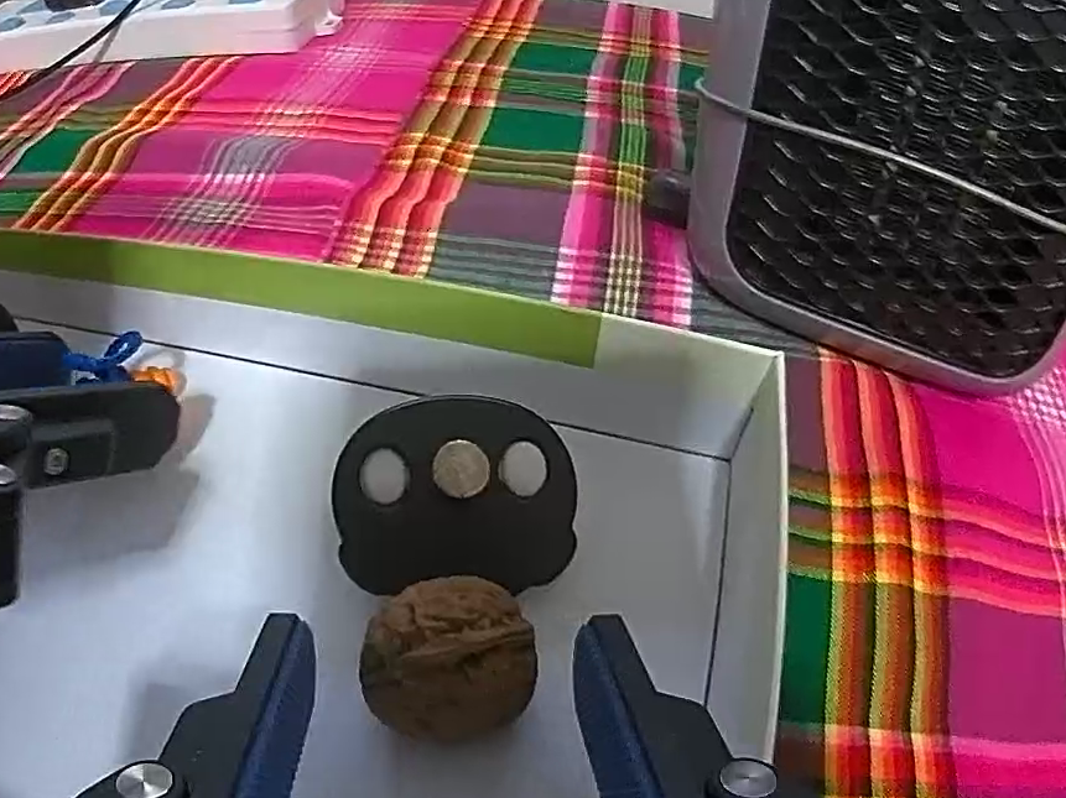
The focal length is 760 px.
- If a robot misplaced the grey fan heater onto the brown walnut's location, which direction in the image fixes it, left or right?
- Right
- The gripper is over the black remote and must go to the grey fan heater. Which way across the image should it move, right or left?
- Right
- Once the picture is rotated 180 degrees, which would have the larger top-origin y pixel value, the black remote or the brown walnut?
- The black remote
- If the photo were flipped upside down, which of the black remote or the grey fan heater would end up nearer the top edge?
- The black remote
- If you slide a card upward over the picture from the bottom, which of the grey fan heater or the brown walnut disappears sooner?
- The brown walnut
